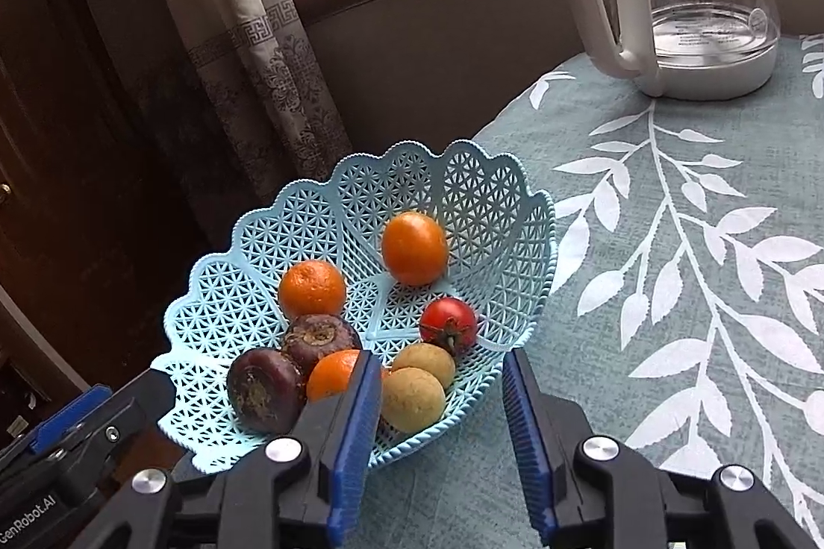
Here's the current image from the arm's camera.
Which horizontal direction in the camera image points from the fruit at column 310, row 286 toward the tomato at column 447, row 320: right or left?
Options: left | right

right

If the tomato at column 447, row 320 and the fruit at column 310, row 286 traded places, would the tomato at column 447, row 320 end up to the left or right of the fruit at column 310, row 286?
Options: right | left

left

